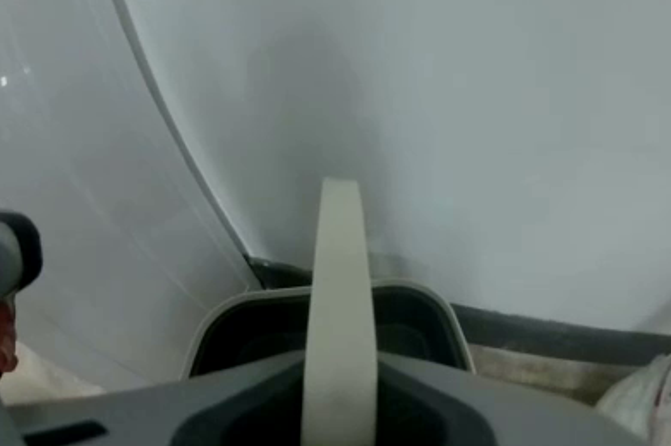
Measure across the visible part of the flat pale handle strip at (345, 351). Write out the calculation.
Physical size: about 2.5 cm
Opposite edges: (306, 350), (375, 353)
Size in the image = sqrt((375 - 306)^2 + (353 - 350)^2) = 69 px
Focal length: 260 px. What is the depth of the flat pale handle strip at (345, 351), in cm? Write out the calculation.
Distance = focal length * physical size / size in the image = 260 * 2.5 / 69 = 9.4 cm
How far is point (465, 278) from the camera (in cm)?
28.1
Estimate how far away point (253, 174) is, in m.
0.293
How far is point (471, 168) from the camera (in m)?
0.188
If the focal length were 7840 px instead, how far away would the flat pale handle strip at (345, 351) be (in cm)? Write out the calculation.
Distance = focal length * physical size / size in the image = 7840 * 2.5 / 69 = 284.1 cm
